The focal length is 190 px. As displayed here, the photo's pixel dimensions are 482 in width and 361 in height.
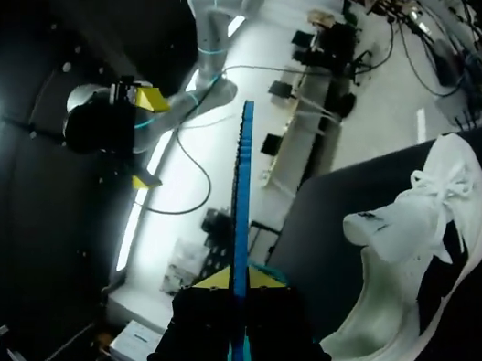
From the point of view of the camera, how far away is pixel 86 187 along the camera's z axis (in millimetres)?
2325

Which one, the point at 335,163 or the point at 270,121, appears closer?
the point at 335,163

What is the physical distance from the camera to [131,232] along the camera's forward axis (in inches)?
110.41

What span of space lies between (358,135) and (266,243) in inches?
85.95

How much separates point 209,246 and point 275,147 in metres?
1.827

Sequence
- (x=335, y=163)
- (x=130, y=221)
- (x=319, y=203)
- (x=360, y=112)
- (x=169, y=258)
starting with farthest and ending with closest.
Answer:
(x=169, y=258), (x=130, y=221), (x=335, y=163), (x=360, y=112), (x=319, y=203)

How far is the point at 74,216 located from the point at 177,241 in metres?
1.858

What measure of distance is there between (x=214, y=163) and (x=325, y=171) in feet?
5.817

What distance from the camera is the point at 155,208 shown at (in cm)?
318.2

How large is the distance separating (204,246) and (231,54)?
368.1 cm

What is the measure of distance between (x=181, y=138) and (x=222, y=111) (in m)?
0.876

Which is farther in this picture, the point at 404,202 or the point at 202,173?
the point at 202,173

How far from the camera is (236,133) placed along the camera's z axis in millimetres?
3238

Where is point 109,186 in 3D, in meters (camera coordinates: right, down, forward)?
(-2.327, 0.054, 2.847)

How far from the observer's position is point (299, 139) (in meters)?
3.296

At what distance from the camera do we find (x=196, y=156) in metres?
3.223

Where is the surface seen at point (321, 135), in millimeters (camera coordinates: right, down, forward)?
(1500, -858, 3337)

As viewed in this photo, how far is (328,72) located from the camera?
3.409m

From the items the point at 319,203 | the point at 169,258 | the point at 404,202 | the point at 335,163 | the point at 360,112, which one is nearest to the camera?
the point at 404,202

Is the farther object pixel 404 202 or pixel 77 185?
pixel 77 185

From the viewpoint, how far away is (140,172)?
0.226 metres

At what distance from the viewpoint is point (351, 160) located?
6.408ft

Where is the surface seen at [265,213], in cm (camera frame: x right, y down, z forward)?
(40.5, 53.7, 311.5)
